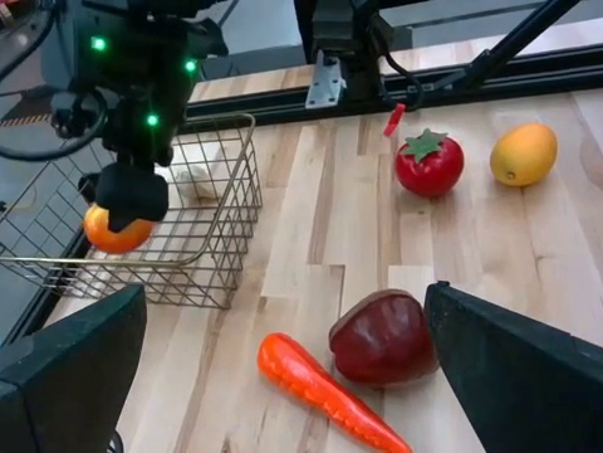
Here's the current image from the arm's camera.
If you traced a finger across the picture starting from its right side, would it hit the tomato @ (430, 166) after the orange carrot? no
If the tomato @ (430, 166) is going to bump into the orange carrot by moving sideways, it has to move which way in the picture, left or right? left
